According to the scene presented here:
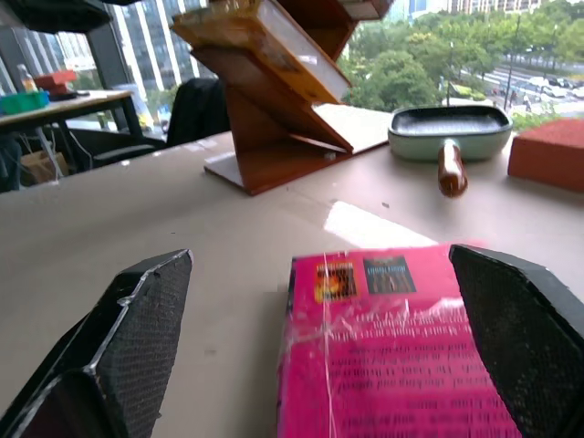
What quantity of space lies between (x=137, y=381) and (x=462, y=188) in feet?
1.121

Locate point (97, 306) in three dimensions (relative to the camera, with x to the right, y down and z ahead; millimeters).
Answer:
(-36, 17, 68)

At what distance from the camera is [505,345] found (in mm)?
76

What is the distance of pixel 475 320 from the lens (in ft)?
0.292

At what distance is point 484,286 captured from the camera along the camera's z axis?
8.5cm

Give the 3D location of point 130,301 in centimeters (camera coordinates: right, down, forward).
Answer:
(-3.0, 1.6, 6.8)

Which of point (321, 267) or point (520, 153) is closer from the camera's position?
point (321, 267)

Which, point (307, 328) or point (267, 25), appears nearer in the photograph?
point (307, 328)

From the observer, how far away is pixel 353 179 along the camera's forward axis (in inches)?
18.27

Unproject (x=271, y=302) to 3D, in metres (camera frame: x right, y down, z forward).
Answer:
(-0.011, 0.061, 0.263)

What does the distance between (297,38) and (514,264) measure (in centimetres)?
33.8

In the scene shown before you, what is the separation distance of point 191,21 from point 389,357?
397mm

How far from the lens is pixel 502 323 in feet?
0.254

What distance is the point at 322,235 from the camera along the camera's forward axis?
348 millimetres

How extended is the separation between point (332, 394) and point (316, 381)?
1.0 centimetres

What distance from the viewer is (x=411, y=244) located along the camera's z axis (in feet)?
1.027

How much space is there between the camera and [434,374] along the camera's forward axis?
0.531 feet

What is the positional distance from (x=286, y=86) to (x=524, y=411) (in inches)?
16.63

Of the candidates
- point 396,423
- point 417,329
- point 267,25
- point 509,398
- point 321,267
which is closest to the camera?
point 509,398

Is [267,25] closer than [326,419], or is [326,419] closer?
[326,419]

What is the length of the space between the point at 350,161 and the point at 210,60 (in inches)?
9.25

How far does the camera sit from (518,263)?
77 mm

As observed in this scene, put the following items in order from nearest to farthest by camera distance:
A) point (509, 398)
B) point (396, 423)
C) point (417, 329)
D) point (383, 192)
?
point (509, 398)
point (396, 423)
point (417, 329)
point (383, 192)
